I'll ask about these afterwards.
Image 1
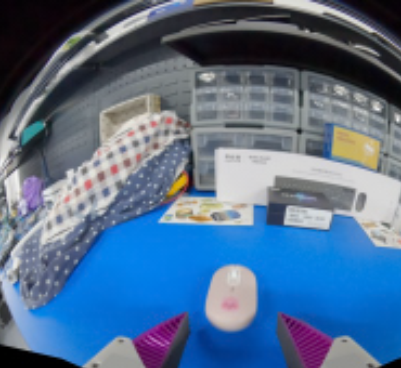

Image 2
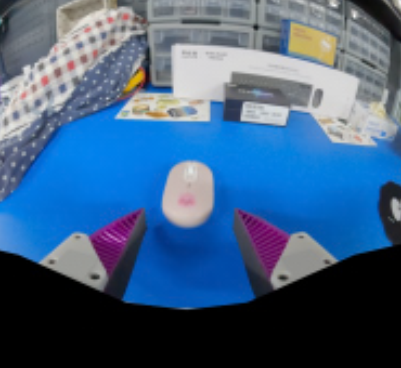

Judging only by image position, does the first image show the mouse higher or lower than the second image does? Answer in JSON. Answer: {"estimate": "lower"}
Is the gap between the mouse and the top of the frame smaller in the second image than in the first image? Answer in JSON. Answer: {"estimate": "yes"}
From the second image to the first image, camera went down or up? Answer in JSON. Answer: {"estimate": "up"}
